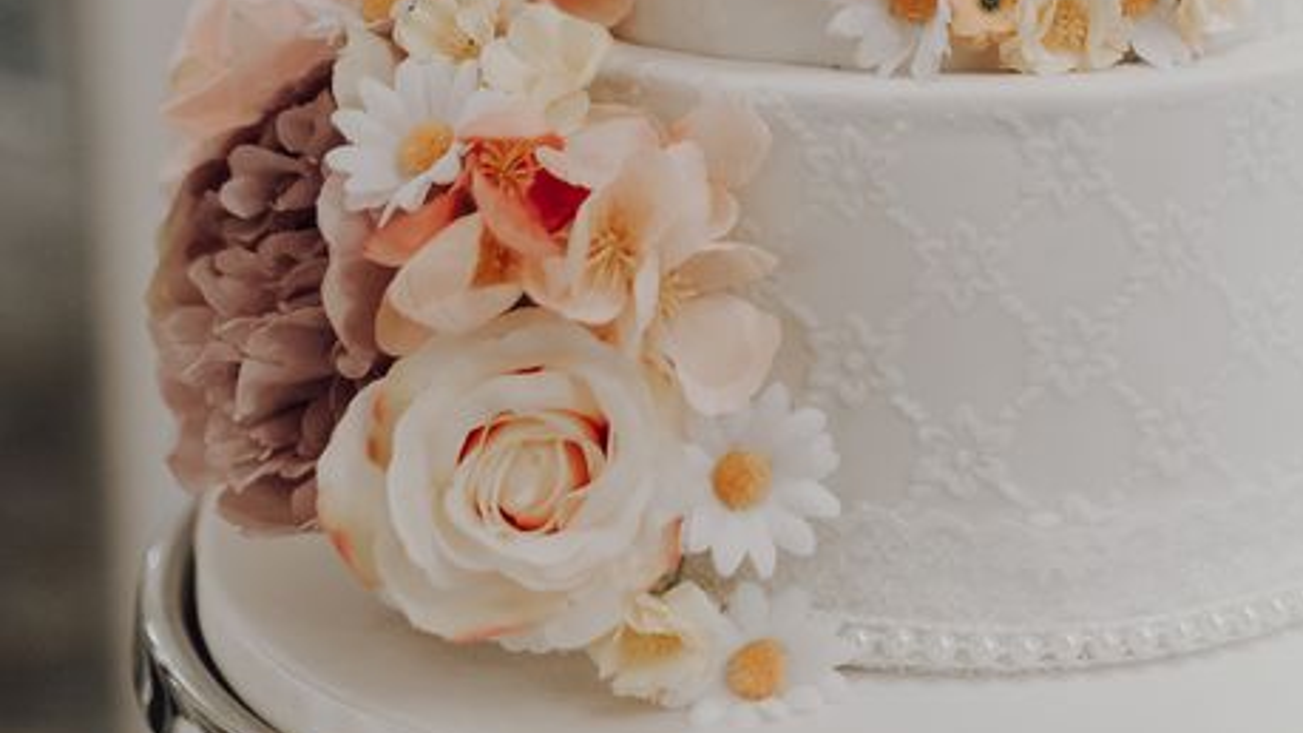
A grasp on the white rose near <506, 487> requires a jaw opening of about 0.089 m.
Taking its longest dimension, the dusty pink carnation near <262, 313> measures about 0.118 m.
From the viewpoint of this photo, the white rose near <506, 487> is 1.077 m away.
